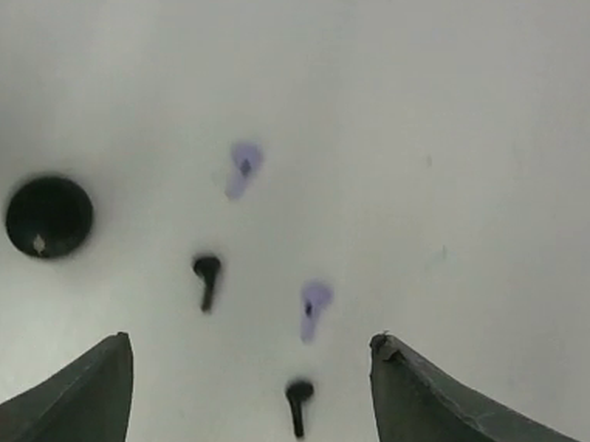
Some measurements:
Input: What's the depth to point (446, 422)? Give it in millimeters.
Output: 91
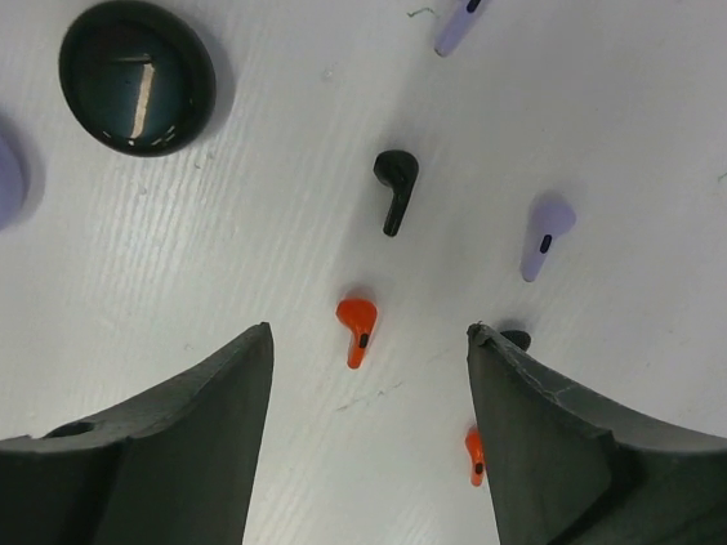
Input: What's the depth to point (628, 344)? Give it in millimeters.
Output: 216
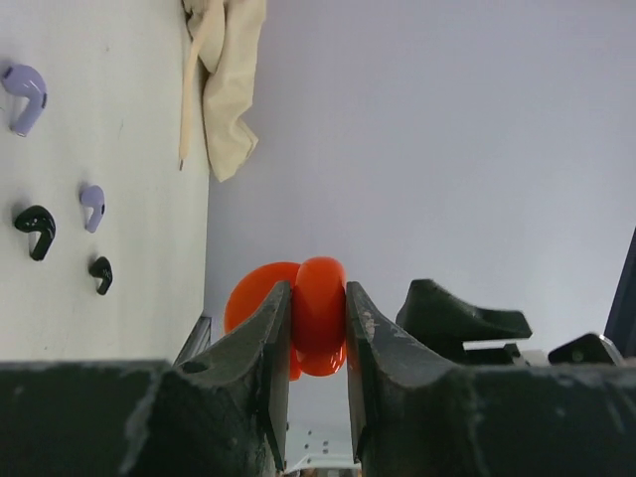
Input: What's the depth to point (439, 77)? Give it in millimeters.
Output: 728
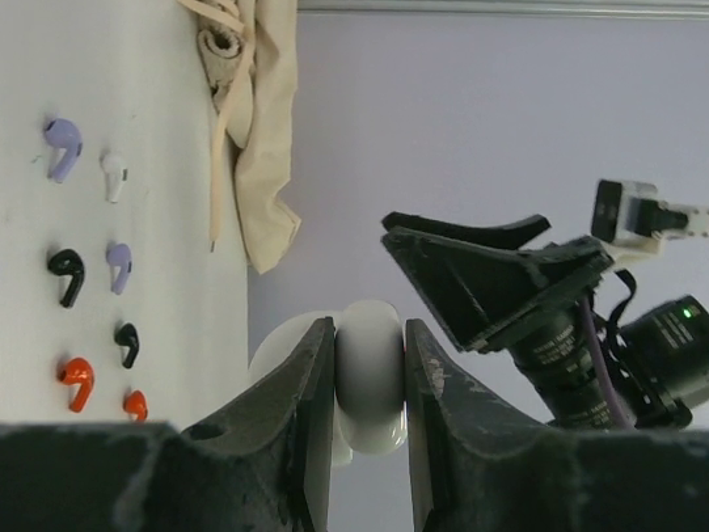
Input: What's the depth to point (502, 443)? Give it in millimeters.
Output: 62
